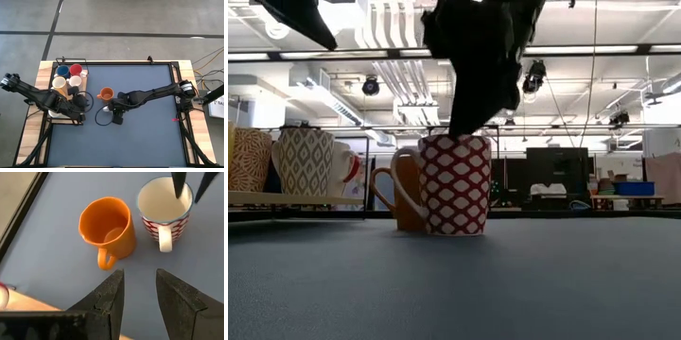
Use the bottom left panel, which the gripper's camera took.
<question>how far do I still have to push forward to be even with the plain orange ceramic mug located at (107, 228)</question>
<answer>249 mm</answer>
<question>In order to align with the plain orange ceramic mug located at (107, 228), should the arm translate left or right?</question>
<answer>left</answer>
